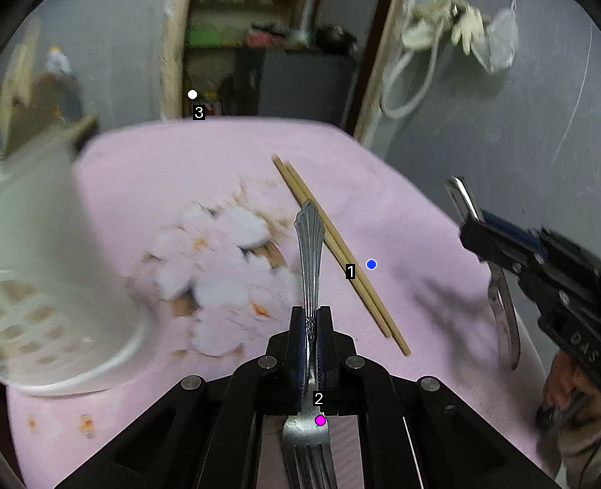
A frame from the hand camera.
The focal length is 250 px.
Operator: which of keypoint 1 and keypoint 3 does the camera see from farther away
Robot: keypoint 3
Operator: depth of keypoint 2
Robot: ~3.7 in
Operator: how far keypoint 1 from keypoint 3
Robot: ~74.8 in
